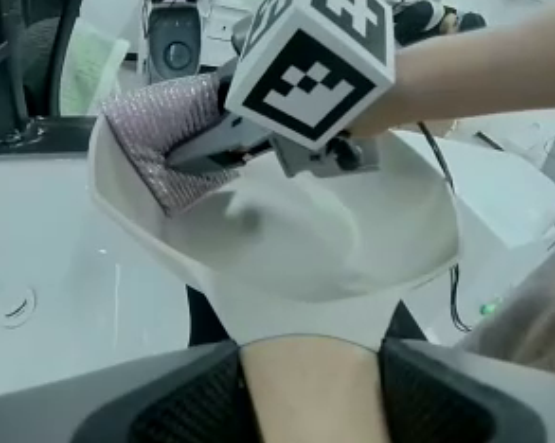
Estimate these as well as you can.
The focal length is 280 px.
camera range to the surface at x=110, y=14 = 228 centimetres
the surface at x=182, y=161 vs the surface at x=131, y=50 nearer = The surface at x=182, y=161
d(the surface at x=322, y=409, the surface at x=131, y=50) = 352 centimetres
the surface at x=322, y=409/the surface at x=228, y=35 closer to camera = The surface at x=322, y=409
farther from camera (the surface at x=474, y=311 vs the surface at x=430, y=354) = The surface at x=474, y=311
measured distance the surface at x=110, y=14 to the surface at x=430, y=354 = 353 centimetres
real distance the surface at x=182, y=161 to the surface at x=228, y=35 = 291 centimetres
